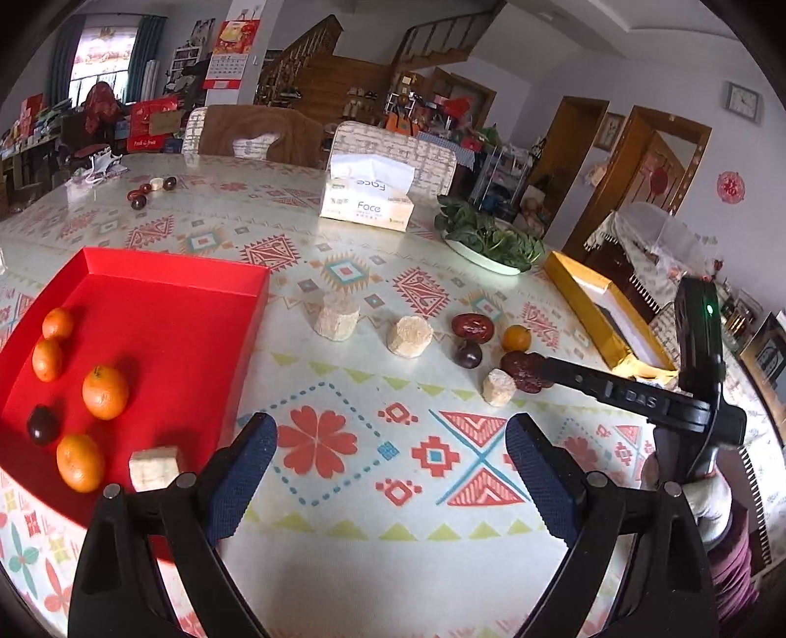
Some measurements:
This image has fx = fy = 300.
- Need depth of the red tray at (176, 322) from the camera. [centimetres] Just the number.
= 21.1
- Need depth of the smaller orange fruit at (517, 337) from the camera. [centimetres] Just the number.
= 31.1
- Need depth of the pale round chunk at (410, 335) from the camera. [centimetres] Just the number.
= 26.1
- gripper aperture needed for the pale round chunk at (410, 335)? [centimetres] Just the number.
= 3.4
